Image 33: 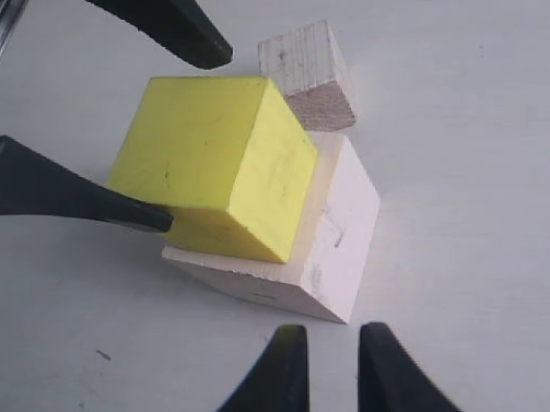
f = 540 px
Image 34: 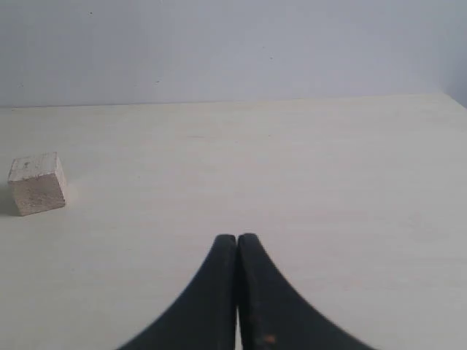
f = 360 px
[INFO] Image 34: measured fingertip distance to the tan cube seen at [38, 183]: 367 millimetres
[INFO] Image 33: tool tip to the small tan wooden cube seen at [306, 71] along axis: 243 millimetres
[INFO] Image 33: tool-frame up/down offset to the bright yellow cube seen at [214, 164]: 19 millimetres up
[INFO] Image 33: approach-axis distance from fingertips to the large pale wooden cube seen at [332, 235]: 150 millimetres
